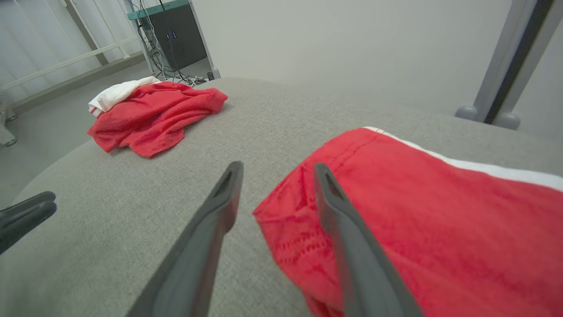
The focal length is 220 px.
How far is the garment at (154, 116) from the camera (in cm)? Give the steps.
Real span ≈ 16.8 cm
Edges: (106, 151), (194, 89)
Span in pixels = √((194 - 106)² + (151 - 89)²) = 108 px
Distance from the camera = focal length · real span / span in pixels = 220 · 16.8 / 108 = 34.2 cm
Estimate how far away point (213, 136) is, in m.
0.308
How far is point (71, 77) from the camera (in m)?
2.164
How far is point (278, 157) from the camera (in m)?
0.252
